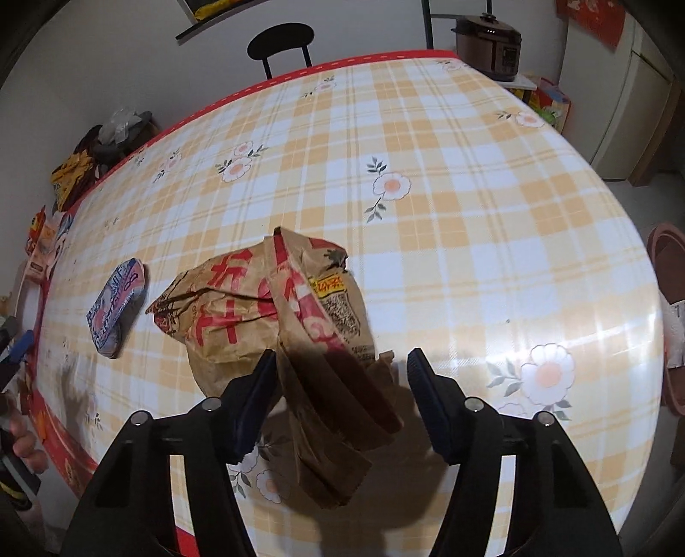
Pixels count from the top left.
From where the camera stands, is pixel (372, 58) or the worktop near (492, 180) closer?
worktop near (492, 180)
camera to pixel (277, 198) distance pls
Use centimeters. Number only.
22.3
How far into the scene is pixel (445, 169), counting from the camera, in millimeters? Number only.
190
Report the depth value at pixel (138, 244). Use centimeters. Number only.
26.8
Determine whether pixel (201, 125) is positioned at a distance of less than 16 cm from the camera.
No.
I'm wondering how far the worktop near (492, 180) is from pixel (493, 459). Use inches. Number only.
7.8
